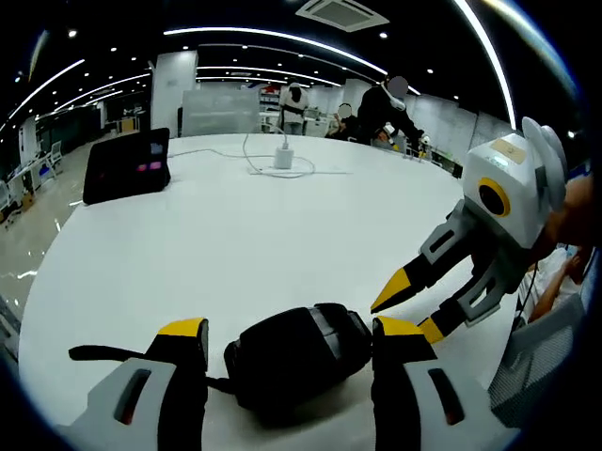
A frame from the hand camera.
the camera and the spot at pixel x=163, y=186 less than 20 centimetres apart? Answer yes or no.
no
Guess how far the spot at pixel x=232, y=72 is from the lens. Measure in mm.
Maybe 4262 millimetres.
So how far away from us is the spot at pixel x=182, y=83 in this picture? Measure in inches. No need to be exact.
The camera is 120 inches from the spot at pixel x=182, y=83.
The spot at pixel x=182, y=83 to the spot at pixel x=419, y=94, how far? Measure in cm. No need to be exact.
That's roughly 635 centimetres.
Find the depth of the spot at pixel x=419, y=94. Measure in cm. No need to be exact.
It's 406 centimetres away.
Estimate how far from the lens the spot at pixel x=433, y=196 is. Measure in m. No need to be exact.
The spot at pixel x=433, y=196 sits about 0.60 metres away.
